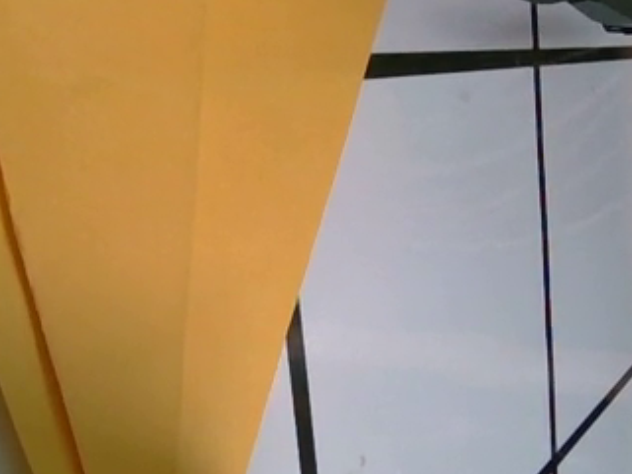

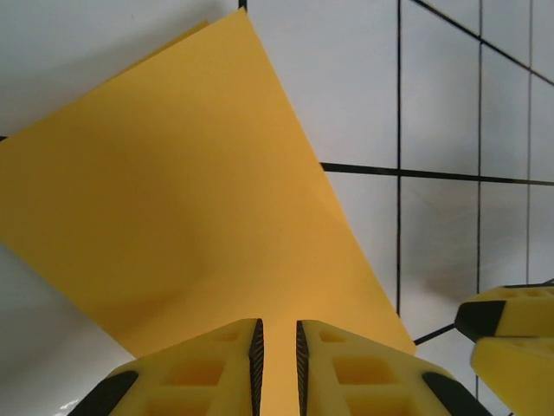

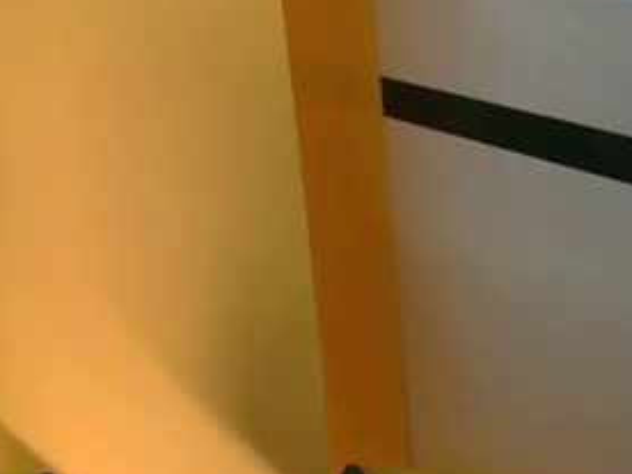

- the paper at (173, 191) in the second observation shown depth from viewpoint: 11.1 cm
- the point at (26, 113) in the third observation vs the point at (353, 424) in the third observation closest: the point at (353, 424) in the third observation
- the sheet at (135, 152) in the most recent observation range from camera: 11.3 cm
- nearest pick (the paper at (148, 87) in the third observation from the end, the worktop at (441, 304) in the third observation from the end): the paper
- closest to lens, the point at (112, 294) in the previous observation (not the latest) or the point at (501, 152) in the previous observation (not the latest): the point at (112, 294) in the previous observation (not the latest)
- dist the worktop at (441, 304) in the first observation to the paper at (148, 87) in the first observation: 8.2 cm
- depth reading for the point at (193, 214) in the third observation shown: 10.9 cm
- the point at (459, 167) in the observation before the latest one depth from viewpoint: 23.0 cm
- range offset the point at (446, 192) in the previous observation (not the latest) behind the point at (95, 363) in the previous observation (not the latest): 11.9 cm
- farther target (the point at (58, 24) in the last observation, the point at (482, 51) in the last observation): the point at (58, 24) in the last observation
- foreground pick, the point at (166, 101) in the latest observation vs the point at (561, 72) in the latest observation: the point at (561, 72) in the latest observation
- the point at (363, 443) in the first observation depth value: 12.8 cm
